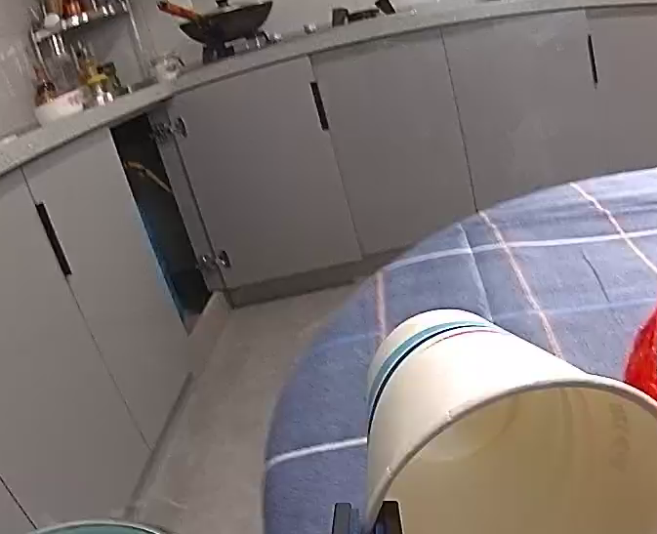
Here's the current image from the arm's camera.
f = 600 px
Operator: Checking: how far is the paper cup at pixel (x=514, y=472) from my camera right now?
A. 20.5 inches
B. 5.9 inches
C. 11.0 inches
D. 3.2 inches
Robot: B. 5.9 inches
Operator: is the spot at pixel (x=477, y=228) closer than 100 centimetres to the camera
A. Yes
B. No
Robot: A. Yes
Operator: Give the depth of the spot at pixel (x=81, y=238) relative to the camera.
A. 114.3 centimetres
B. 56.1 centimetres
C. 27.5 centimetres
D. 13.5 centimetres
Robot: A. 114.3 centimetres
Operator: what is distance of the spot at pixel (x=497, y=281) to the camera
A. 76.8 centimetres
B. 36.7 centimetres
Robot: B. 36.7 centimetres
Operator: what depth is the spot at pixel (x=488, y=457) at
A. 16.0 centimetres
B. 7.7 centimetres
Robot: A. 16.0 centimetres
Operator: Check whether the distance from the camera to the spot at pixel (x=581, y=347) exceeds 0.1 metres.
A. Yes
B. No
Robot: A. Yes
